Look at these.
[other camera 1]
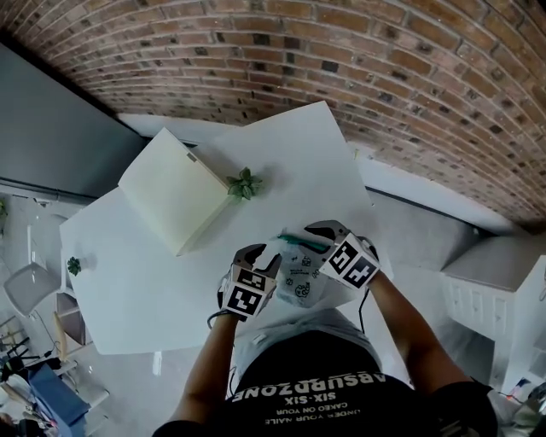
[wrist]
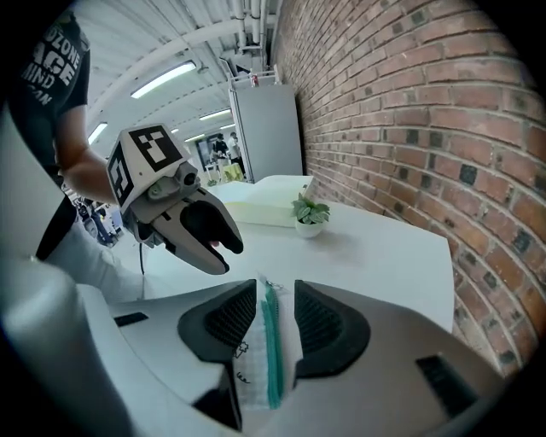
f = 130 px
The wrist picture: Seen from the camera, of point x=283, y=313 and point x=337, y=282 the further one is point x=337, y=282.
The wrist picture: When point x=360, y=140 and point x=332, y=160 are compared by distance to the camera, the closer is point x=360, y=140.
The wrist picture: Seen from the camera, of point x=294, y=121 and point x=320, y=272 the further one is point x=294, y=121.
